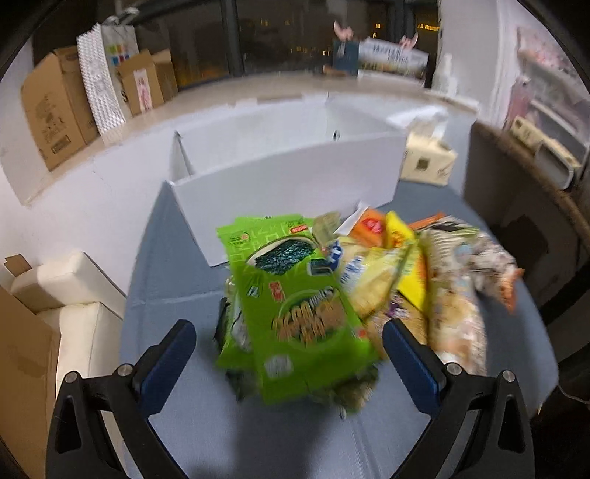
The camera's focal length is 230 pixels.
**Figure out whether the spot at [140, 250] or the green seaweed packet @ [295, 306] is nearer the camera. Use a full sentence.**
Measured from the camera, the closer of the green seaweed packet @ [295, 306] and the spot at [140, 250] is the green seaweed packet @ [295, 306].

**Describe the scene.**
A pile of colourful packets sits on a grey table in front of a large white box. Two black gripper fingers reach in from the bottom of the view. Cardboard boxes and other clutter can be seen around the table.

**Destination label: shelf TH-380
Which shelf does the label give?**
The label gives shelf TH-380.

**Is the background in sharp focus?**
No, the background looks soft and somewhat blurry.

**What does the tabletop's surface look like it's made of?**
It seems to be a smooth, slightly glossy grey material, perhaps laminate.

